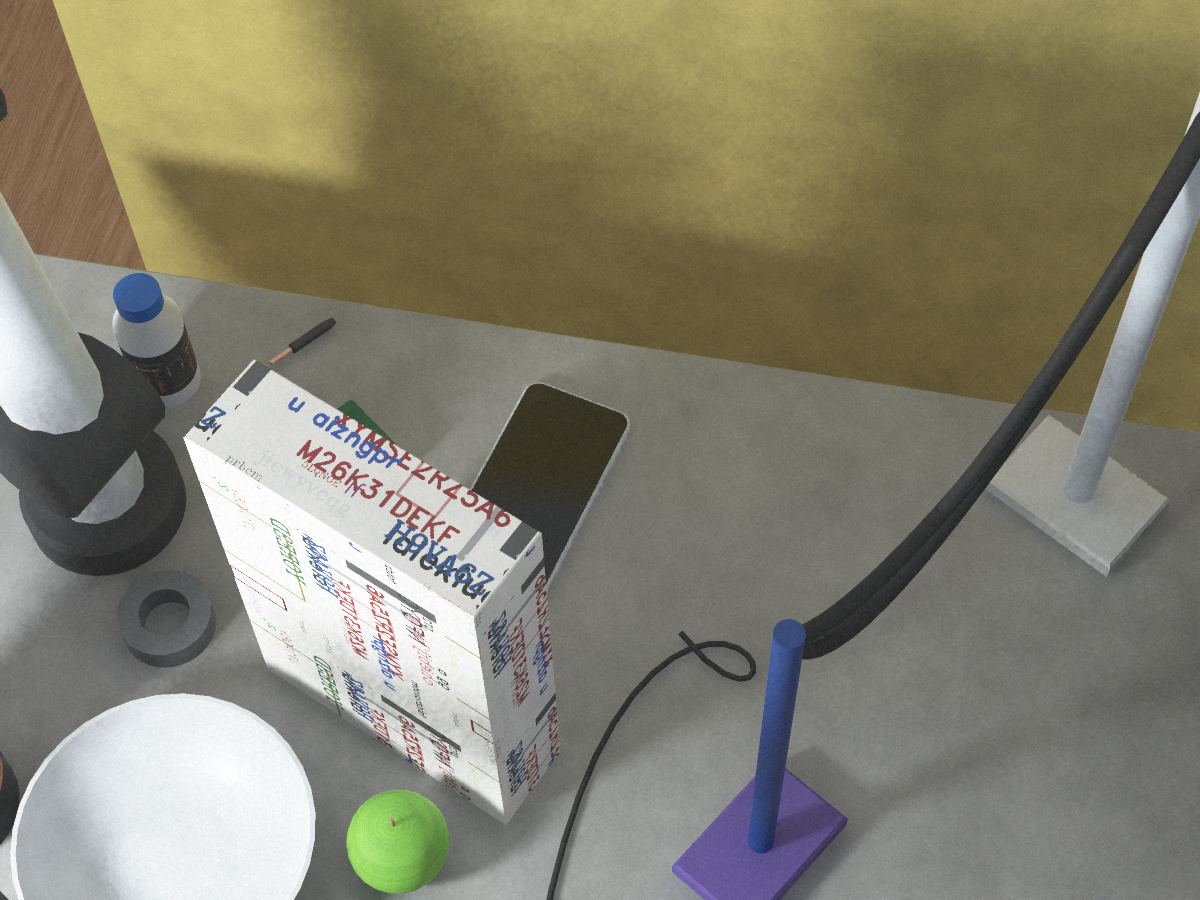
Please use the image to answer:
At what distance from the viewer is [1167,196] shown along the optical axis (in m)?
1.07

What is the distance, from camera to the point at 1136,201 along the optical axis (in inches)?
58.64

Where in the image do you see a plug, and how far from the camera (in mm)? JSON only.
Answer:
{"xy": [305, 339], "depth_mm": 1468}

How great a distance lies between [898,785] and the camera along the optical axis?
1306 mm

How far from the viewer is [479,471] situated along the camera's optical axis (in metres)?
1.41

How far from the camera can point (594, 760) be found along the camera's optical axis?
4.310 feet

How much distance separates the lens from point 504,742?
1204 mm

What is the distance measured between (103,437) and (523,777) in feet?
1.06

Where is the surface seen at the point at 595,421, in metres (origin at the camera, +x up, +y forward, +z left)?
(0.019, 1.429, 0.003)

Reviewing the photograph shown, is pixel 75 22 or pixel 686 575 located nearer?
pixel 686 575

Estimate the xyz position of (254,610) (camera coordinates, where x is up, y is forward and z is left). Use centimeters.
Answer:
(-9.5, 126.9, 20.4)

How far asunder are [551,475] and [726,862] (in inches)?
11.32

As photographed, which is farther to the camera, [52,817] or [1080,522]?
[1080,522]

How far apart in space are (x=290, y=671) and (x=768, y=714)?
358mm

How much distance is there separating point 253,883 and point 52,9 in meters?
1.83

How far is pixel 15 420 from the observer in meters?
1.27

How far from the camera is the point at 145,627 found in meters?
1.37

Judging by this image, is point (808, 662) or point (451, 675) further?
point (808, 662)
